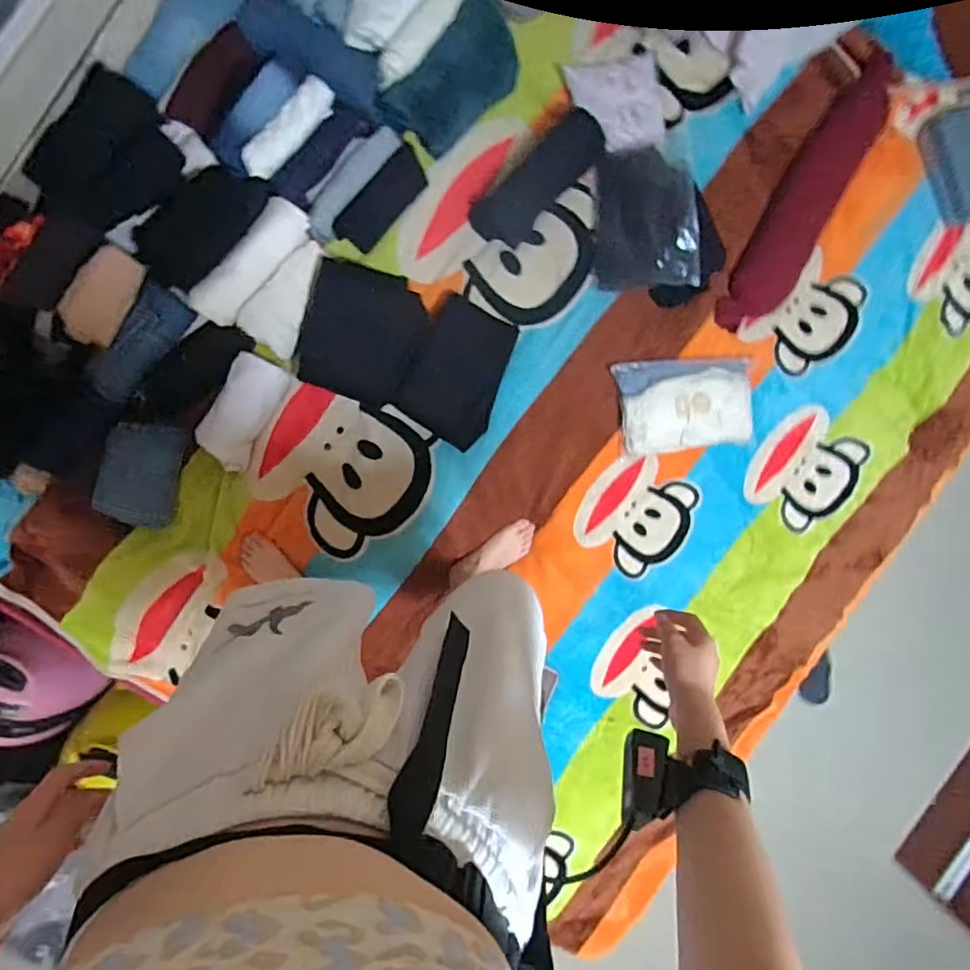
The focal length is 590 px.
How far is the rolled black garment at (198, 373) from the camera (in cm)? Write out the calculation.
Edges: (226, 327), (151, 424)
True span ≈ 24.5 cm
Apparent span = sqrt((226 - 151)^2 + (424 - 327)^2) = 123 px
Distance = focal length * true span / apparent span = 590 * 24.5 / 123 = 117.5 cm
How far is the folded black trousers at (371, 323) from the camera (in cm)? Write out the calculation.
Edges: (382, 272), (341, 396)
True span ≈ 27.3 cm
Apparent span = sqrt((382 - 341)^2 + (396 - 272)^2) = 131 px
Distance = focal length * true span / apparent span = 590 * 27.3 / 131 = 123.0 cm
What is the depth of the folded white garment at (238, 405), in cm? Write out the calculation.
Edges: (274, 364), (219, 464)
True span ≈ 24.2 cm
Apparent span = sqrt((274 - 219)^2 + (464 - 364)^2) = 114 px
Distance = focal length * true span / apparent span = 590 * 24.2 / 114 = 125.2 cm
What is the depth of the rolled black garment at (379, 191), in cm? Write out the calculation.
Edges: (415, 152), (338, 240)
True span ≈ 23.8 cm
Apparent span = sqrt((415 - 338)^2 + (240 - 152)^2) = 117 px
Distance = focal length * true span / apparent span = 590 * 23.8 / 117 = 120.0 cm
